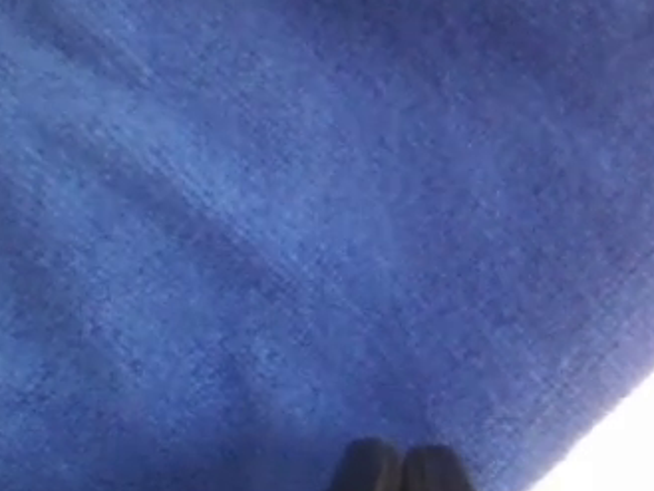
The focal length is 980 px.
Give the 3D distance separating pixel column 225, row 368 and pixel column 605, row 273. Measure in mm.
Estimated: 55 millimeters.
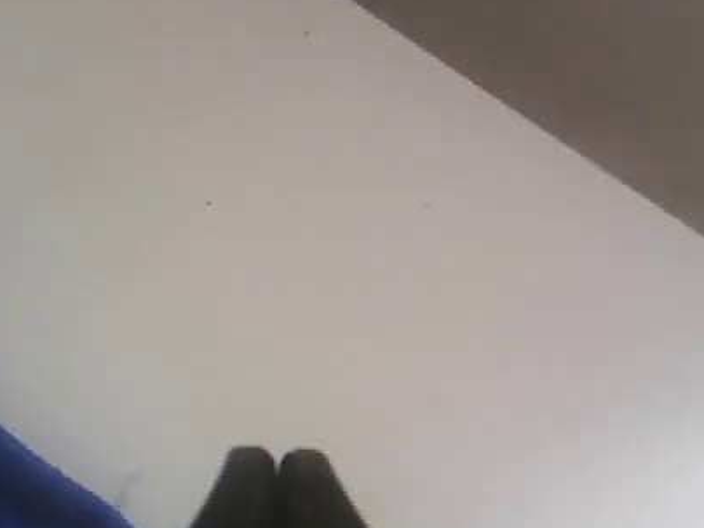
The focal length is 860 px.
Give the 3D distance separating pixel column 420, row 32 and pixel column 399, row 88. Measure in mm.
Estimated: 68 millimeters.
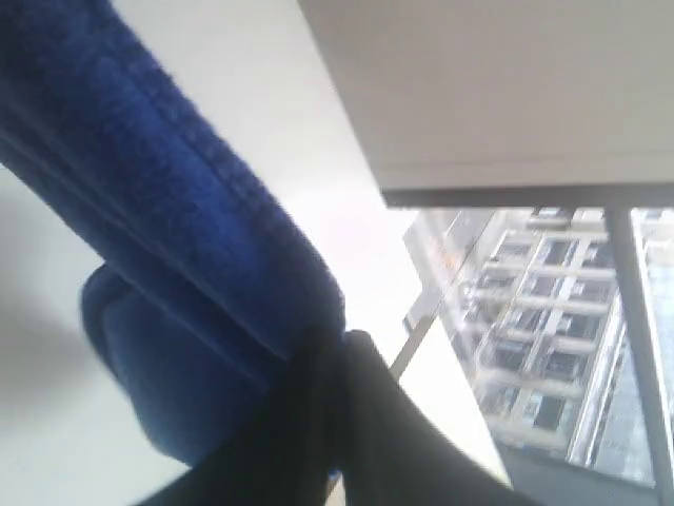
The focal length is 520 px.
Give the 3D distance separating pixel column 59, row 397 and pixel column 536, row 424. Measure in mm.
Estimated: 3010 millimeters.
